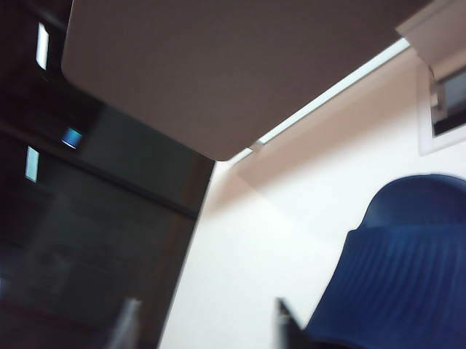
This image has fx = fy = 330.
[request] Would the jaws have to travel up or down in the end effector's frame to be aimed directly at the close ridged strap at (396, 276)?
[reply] You'd move down.
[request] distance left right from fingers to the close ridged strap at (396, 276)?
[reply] It comes to 9.3 centimeters to the right.
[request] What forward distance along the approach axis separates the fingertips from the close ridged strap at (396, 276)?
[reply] 6.3 centimeters more.
